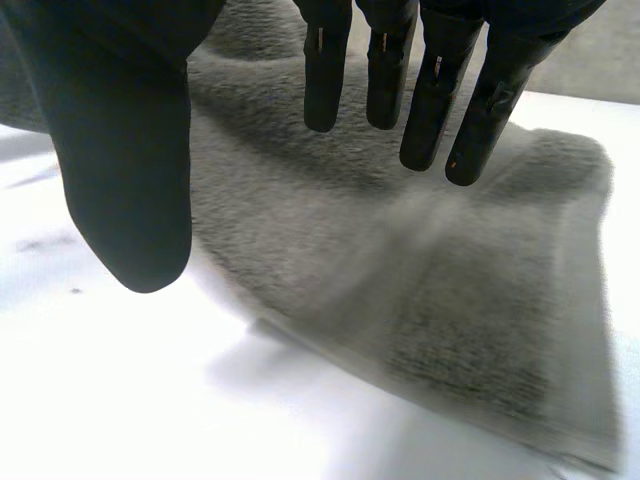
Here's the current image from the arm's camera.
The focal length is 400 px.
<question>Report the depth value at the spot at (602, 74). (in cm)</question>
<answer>approx. 55.4 cm</answer>
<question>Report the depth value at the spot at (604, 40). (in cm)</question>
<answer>approx. 53.9 cm</answer>
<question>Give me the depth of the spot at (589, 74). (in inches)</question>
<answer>approx. 22.2 in</answer>
